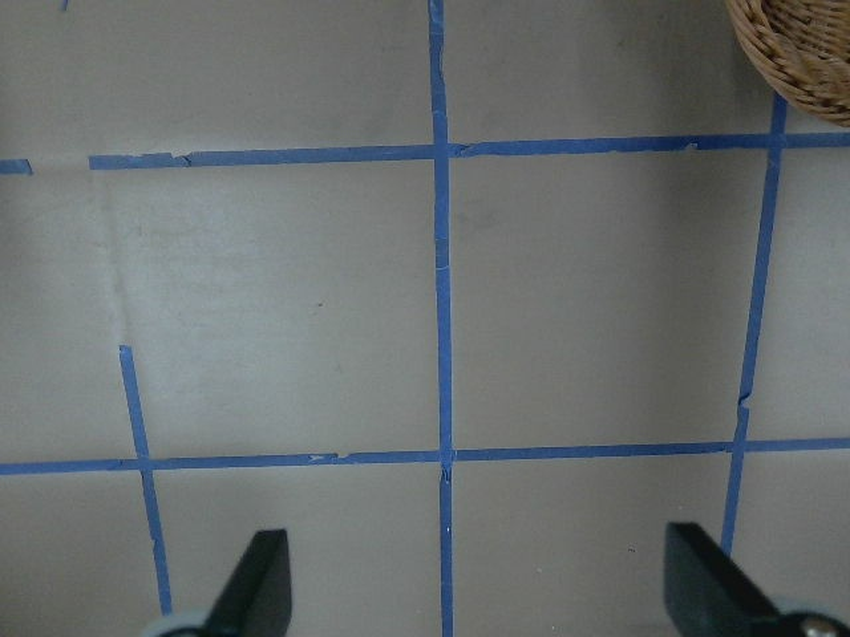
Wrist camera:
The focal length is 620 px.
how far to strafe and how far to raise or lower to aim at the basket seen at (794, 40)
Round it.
9 inches to the right and 8 inches up.

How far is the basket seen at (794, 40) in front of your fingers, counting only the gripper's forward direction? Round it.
10 inches.

